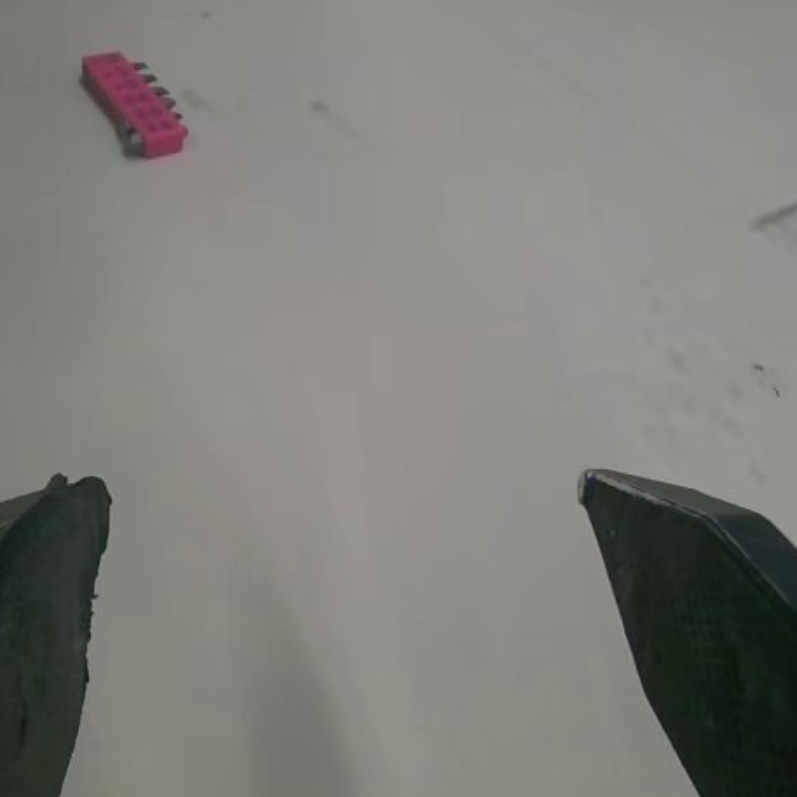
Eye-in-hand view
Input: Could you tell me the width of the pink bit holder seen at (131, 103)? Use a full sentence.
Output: The width of the pink bit holder seen at (131, 103) is 2.3 centimeters.
